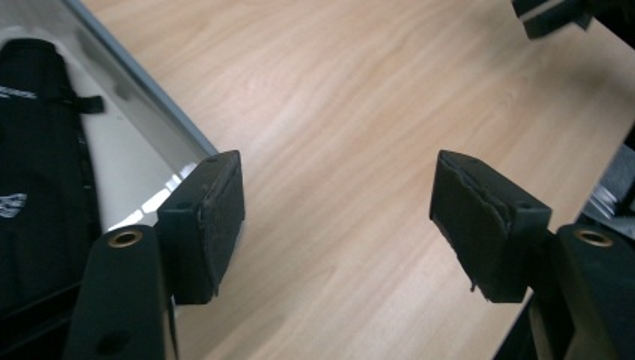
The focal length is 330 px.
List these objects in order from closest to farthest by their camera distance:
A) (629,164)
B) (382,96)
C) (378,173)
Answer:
(378,173), (382,96), (629,164)

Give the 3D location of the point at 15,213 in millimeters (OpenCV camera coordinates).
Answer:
(-164, 18, 176)

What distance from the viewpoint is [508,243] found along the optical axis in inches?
2.78

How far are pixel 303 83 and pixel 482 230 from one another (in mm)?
237

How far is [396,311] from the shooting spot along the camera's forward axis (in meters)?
0.23

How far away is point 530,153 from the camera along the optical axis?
31.1 cm

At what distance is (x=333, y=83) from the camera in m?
0.29

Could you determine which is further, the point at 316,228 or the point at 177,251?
the point at 316,228

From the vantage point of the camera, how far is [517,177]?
29.7 cm

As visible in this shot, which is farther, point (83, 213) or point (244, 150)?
point (244, 150)

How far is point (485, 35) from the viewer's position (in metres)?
0.37

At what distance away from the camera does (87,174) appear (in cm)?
21.1

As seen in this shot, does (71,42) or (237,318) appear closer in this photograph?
(237,318)

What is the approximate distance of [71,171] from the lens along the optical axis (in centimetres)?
20.1

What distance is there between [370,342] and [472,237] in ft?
0.54

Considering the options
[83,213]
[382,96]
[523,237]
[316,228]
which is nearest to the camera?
[523,237]

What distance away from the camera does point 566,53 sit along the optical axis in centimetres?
38.7

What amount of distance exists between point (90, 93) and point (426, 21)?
12.87 inches

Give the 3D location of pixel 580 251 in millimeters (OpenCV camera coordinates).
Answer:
(50, 14, 62)

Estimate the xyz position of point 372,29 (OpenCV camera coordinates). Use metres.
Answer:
(0.055, -0.154, 0.330)

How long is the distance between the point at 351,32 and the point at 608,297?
0.32 metres

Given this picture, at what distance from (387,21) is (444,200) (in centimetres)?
30.0

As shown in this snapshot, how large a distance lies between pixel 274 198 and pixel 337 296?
0.08 meters
